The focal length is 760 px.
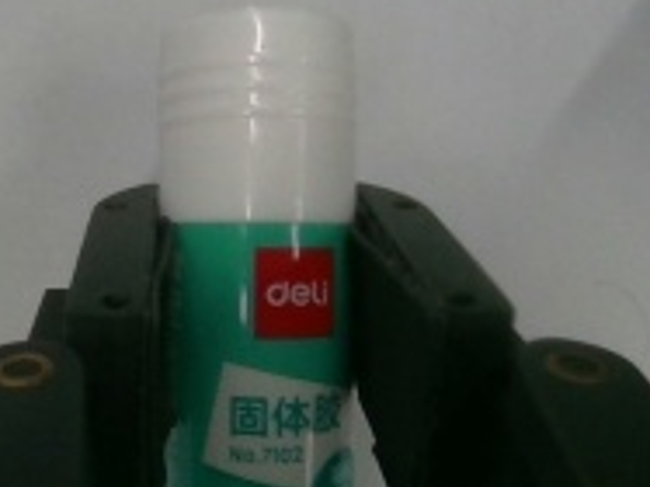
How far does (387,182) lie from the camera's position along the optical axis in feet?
0.45

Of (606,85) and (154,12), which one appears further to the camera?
(606,85)

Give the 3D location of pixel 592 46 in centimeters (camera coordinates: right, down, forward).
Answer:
(4.9, -3.7, 15.3)

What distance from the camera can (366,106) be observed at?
0.456 feet

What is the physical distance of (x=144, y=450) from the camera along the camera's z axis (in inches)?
2.85

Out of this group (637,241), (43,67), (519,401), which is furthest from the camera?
(637,241)

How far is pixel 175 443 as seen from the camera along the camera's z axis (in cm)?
8.5

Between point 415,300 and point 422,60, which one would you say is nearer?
point 415,300

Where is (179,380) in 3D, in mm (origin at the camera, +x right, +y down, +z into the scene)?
(-17, 16, 85)

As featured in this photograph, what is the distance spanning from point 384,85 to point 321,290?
66 millimetres

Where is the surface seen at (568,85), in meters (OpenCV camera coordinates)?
(0.044, -0.030, 0.150)

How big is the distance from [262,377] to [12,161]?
0.216 ft

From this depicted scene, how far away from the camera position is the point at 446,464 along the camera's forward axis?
0.08m

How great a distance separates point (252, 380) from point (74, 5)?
8.2 centimetres

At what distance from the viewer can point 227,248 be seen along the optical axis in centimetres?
8.3

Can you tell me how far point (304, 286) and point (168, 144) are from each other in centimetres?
2.4

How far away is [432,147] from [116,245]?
7.4 cm

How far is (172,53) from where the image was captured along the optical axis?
90mm

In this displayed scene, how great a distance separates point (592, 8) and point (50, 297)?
118mm

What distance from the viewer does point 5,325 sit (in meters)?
0.12

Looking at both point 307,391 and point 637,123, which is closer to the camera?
point 307,391

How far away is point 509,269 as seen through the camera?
14.1cm

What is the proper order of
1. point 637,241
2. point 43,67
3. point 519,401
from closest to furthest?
point 519,401 < point 43,67 < point 637,241
